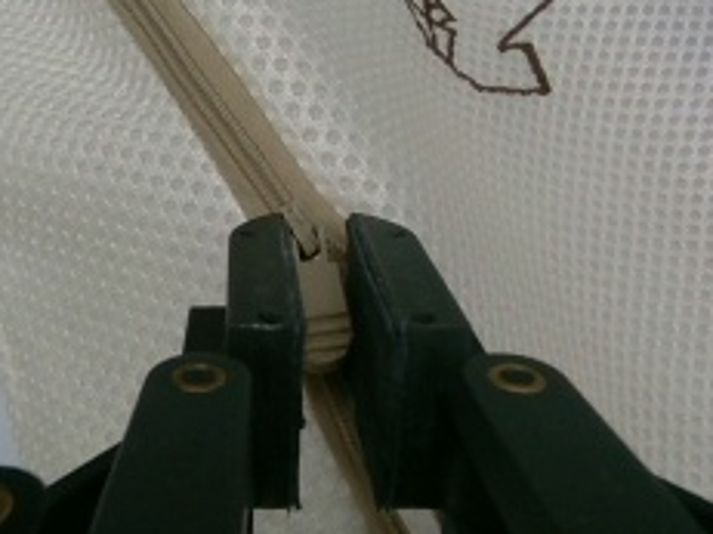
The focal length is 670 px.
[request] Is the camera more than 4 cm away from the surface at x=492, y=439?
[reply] Yes
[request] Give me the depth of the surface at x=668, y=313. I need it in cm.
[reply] 15.1 cm
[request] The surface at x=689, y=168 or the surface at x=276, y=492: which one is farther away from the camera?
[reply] The surface at x=689, y=168
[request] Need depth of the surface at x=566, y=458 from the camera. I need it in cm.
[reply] 6.1 cm
